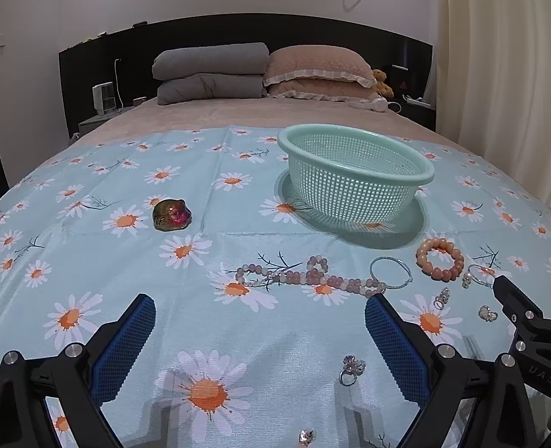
At what distance from the camera does the spot at pixel (294,3) appear?
=> Approx. 51.7 inches
Quick one: depth of the spot at pixel (429,105)?
=> Approx. 58.9 inches
Guess how far the spot at pixel (433,334) is from the lens.
=> Approx. 6.7 inches
What's the as-the-crow-flies distance from the spot at pixel (403,263) to the spot at pixel (297,326)?
=> Approx. 5.5 inches
The spot at pixel (297,326) and the spot at pixel (256,54): which is further from the camera?
=> The spot at pixel (256,54)
